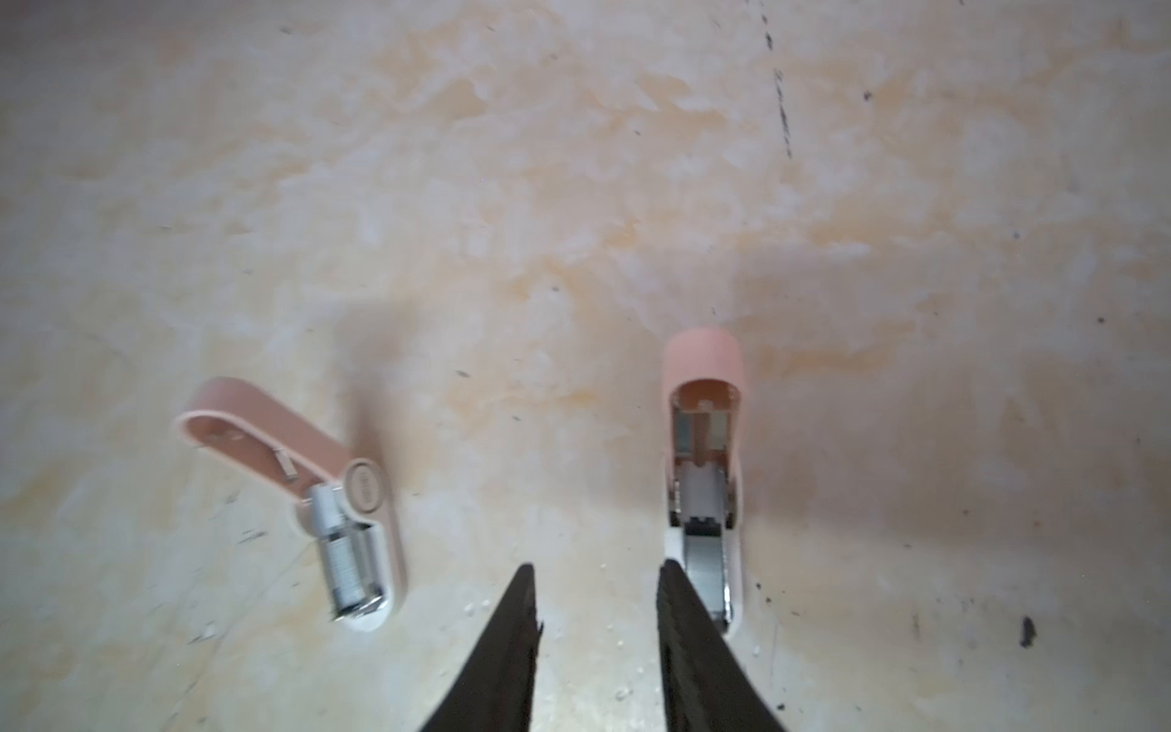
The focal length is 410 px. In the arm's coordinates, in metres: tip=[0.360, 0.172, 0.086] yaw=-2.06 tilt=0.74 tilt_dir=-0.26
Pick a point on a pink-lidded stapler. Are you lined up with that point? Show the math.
Pink-lidded stapler: at (233, 420)
Going straight down, the gripper lands at: (626, 538)
Error right in the image ~ -0.129 m
Error up in the image ~ 0.041 m
Image right, in the arm's axes = (cos(yaw), sin(yaw)) = (cos(-2.06), sin(-2.06)) = (-0.470, -0.883)
Image up, in the arm's axes = (-sin(yaw), cos(yaw)) = (0.883, -0.470)
Move = error right * image right + error up * image up = -0.129 * (-0.470, -0.883) + 0.041 * (0.883, -0.470) = (0.097, 0.095) m
Target = tip + move = (0.360, 0.172) + (0.097, 0.095) = (0.457, 0.267) m
Length of the move = sqrt(0.097**2 + 0.095**2) = 0.136 m
Lined up (within 0.02 m)? 0.136 >= 0.02, so no
